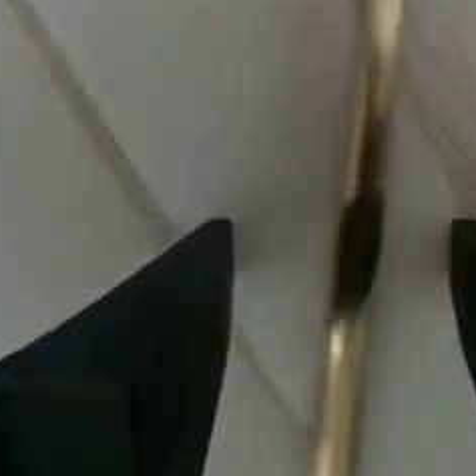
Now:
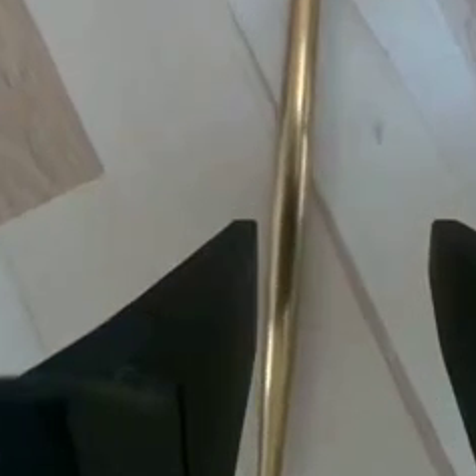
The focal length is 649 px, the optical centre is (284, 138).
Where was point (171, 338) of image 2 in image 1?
on the gripper
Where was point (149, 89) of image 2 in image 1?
out of view
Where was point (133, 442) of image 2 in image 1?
on the gripper
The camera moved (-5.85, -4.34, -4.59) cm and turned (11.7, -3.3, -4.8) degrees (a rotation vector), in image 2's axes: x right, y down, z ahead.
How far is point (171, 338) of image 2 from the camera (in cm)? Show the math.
Match in image 1: it moves with the camera, so can't triangulate
Depth by eye ≈ 6.6 cm
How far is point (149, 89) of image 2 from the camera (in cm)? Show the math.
Match in image 1: out of view, so can't triangulate
Depth by eye ≈ 14.4 cm
